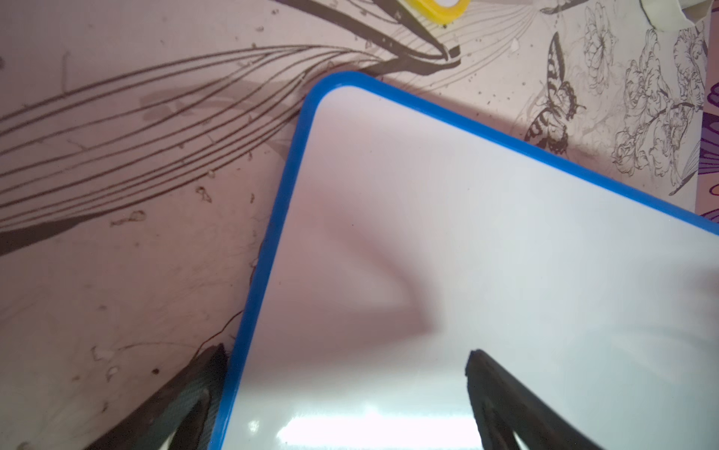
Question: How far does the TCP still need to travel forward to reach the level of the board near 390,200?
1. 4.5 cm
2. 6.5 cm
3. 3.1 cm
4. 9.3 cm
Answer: 1

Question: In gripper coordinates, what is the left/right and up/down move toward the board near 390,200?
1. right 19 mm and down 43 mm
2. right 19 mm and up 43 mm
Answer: 2

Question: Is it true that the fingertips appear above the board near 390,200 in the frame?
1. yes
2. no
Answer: 2

